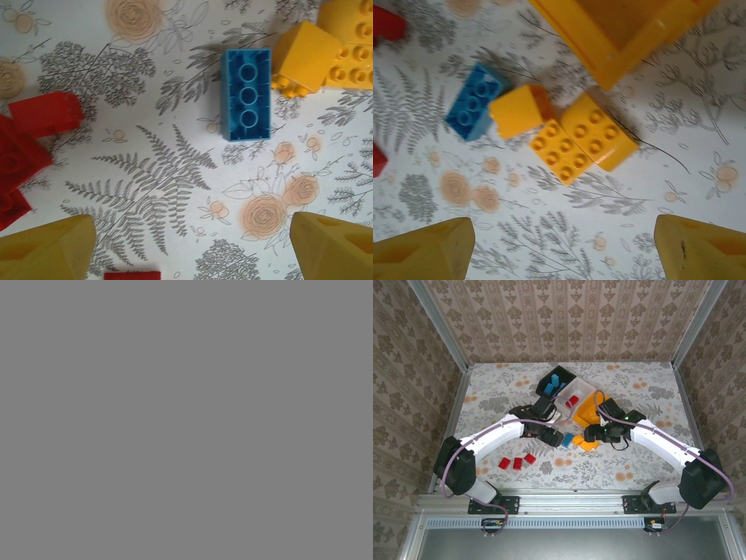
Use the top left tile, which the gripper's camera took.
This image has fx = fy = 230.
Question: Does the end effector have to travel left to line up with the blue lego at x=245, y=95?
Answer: No

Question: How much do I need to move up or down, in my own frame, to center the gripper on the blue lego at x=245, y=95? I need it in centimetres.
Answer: up: 2.9

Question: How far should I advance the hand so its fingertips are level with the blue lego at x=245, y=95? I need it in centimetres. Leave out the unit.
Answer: 9.5

